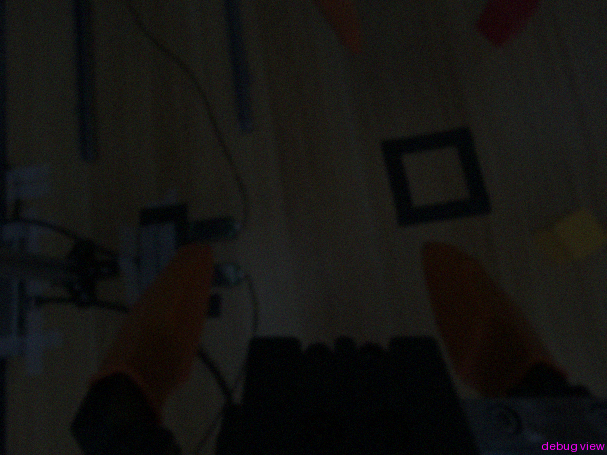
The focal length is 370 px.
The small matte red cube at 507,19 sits 0.402 metres from the camera.
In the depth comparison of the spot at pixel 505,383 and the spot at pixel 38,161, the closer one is the spot at pixel 505,383.
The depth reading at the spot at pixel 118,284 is 0.411 metres.
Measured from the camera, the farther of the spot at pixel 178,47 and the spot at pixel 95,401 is the spot at pixel 178,47.
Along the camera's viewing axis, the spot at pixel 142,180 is 0.432 metres out.
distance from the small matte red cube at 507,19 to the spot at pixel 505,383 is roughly 0.443 metres
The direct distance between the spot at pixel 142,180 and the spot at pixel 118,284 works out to 0.122 metres.
